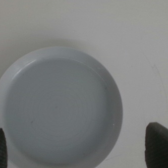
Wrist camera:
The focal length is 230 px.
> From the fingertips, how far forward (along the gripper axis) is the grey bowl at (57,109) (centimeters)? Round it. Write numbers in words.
Nineteen centimetres.
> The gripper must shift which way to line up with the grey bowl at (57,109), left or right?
Left.
